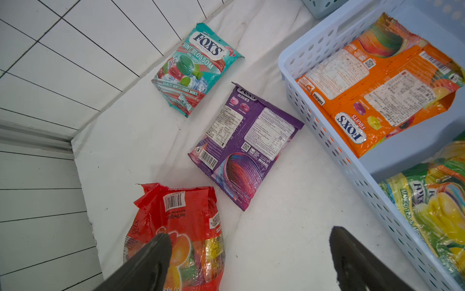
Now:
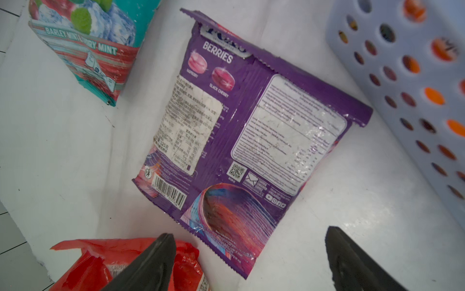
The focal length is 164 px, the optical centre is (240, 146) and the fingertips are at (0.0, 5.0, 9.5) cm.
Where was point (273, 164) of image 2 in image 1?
[262, 144]
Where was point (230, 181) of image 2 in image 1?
[242, 151]
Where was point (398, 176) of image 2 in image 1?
[319, 155]
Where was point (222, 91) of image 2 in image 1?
[243, 112]
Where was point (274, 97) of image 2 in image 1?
[264, 115]
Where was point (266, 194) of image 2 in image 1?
[259, 158]
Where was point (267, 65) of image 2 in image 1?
[262, 103]
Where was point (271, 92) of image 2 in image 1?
[263, 113]
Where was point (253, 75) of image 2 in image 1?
[257, 107]
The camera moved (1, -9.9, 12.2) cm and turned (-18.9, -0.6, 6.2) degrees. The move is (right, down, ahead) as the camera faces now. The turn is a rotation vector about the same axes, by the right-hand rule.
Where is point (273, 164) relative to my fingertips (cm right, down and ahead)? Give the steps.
Same point in image 1: (262, 144)
Lens distortion: small
Corrected for the turn = (262, 144) rotated by (18.9, 0.6, -6.2) degrees = (262, 85)
Disparity in y = 85 - 164 = -79 px
Pixels from centre = 85 - 146 = -61 px
Depth = (focal length × move down - pixels from centre × move ahead) / disparity = (164 × (-9.9) - (-61) × 12.2) / (-79) = (-1623.6 - (-744.2)) / (-79) = -879.4 / (-79) = 11.1 cm
Right of the camera = (x - centre x) × depth / focal length = (273 - 240) × 11.1 / 164 = 2.2 cm
Down from the camera = (y - centre y) × depth / focal length = (164 - 146) × 11.1 / 164 = 1.2 cm
Offset = (right, down, depth) - fingertips = (2.2, 1.2, 11.1) - (0.0, 5.0, 9.5) = (2.2, -3.8, 1.6) cm
Would closing now pinch that exact spot? no
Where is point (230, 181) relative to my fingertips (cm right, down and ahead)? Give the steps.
Same point in image 1: (242, 151)
Lens distortion: small
Corrected for the turn = (242, 151) rotated by (18.9, 0.6, -6.2) degrees = (241, 95)
Disparity in y = 95 - 181 = -86 px
Pixels from centre = 95 - 146 = -51 px
Depth = (focal length × move down - pixels from centre × move ahead) / disparity = (164 × (-9.9) - (-51) × 12.2) / (-86) = (-1623.6 - (-622.2)) / (-86) = -1001.4 / (-86) = 11.6 cm
Right of the camera = (x - centre x) × depth / focal length = (230 - 240) × 11.6 / 164 = -0.7 cm
Down from the camera = (y - centre y) × depth / focal length = (181 - 146) × 11.6 / 164 = 2.5 cm
Offset = (right, down, depth) - fingertips = (-0.7, 2.5, 11.6) - (0.0, 5.0, 9.5) = (-0.7, -2.5, 2.1) cm
Would closing now pinch that exact spot? no
